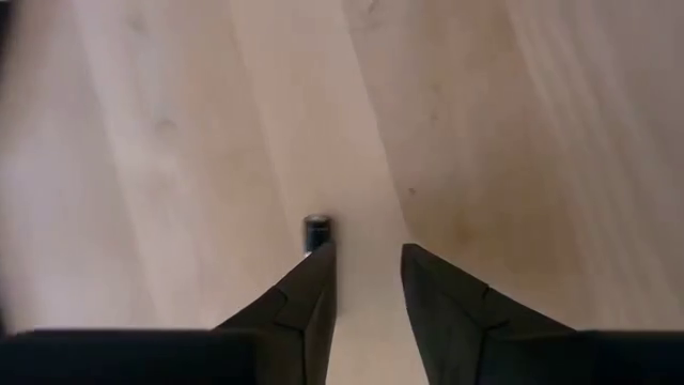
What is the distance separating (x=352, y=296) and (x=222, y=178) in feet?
0.217

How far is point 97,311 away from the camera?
176mm

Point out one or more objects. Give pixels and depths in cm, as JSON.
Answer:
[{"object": "small dark battery", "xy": [316, 231], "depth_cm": 11.6}]

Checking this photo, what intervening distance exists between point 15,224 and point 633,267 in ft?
0.940

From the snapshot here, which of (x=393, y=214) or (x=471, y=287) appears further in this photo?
(x=393, y=214)

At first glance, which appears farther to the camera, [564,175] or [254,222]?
[254,222]

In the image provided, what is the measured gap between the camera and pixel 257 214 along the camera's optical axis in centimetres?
12.9

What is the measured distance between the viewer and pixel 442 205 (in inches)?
4.18

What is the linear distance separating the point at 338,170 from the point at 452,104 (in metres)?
0.041

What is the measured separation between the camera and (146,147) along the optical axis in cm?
14.8

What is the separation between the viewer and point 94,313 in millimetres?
178

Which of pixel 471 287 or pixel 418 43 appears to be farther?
pixel 418 43

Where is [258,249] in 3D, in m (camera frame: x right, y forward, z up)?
(-0.033, 0.131, -0.020)

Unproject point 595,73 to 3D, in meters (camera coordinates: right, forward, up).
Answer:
(0.064, 0.087, 0.031)

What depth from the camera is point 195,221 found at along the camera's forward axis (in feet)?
0.463

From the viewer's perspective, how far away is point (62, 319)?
191 mm

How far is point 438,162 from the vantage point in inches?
4.13

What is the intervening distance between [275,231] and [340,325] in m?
0.041
